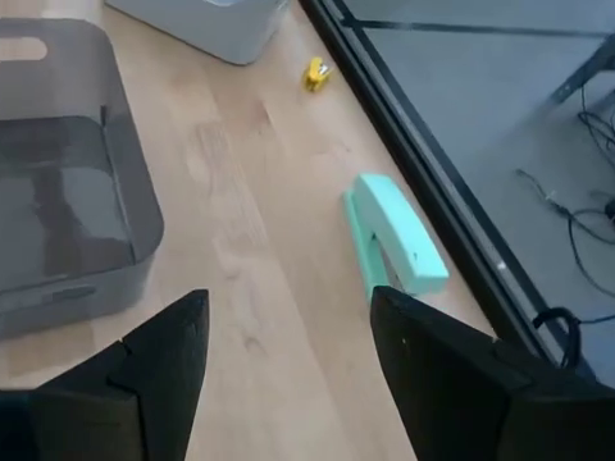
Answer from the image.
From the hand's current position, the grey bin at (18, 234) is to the left.
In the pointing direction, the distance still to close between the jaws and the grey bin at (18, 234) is one hundred sixty-seven millimetres.
